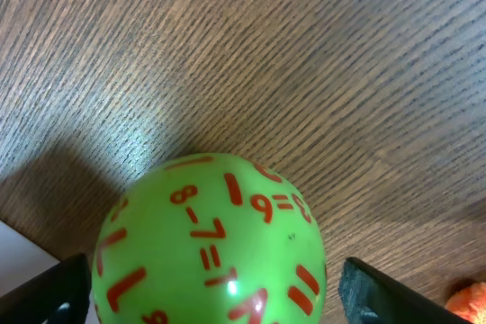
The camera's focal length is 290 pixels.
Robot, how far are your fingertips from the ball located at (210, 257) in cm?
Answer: 3.7 centimetres.
